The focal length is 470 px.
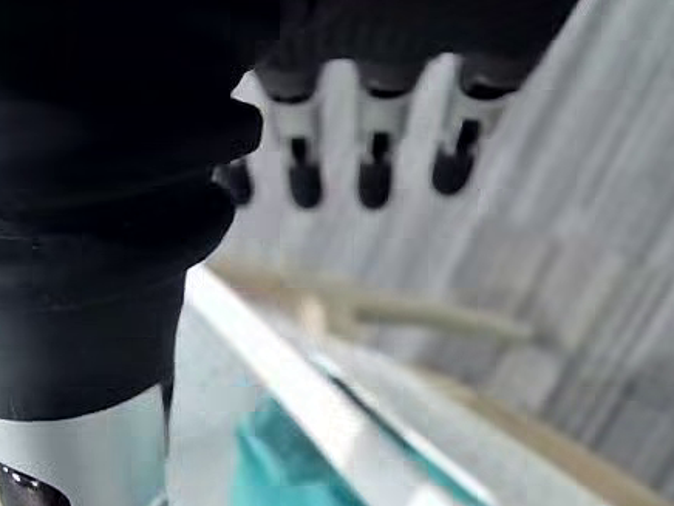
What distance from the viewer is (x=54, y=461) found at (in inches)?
3.27

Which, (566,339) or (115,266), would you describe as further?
(566,339)

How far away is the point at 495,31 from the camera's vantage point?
70mm

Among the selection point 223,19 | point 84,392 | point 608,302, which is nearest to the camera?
point 223,19

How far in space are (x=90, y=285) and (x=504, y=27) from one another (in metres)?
0.066

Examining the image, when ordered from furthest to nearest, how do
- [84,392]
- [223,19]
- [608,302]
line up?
[608,302] > [84,392] > [223,19]

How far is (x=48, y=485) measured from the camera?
0.086 metres

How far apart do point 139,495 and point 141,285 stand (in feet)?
0.205

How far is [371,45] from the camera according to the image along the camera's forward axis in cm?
7.2

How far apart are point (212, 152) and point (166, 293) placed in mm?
28

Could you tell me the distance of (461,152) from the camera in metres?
0.153

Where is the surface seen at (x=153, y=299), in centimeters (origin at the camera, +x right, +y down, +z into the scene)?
(-2.7, 0.7, 7.0)

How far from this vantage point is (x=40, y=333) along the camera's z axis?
0.211 ft

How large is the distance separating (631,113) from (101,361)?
0.739 meters

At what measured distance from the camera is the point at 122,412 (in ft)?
0.277

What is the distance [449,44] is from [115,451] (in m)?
0.092

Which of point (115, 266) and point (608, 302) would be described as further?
point (608, 302)

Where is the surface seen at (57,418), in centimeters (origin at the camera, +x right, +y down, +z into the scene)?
(-4.6, 2.8, 7.9)

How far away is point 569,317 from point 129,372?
2.177 feet

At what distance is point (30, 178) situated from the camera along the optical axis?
0.044 meters

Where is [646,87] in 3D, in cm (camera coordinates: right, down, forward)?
(42.0, -22.4, 62.2)

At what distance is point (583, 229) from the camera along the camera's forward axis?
0.644 meters

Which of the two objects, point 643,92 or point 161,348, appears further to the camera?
point 643,92
